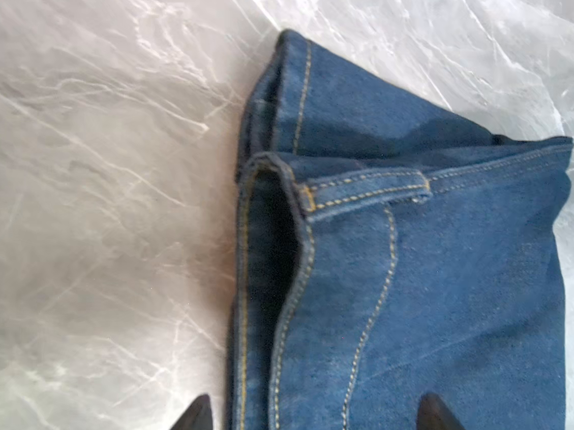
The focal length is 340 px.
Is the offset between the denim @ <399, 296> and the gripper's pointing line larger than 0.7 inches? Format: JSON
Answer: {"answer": true}
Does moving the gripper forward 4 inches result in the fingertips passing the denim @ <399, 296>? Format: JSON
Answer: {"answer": true}
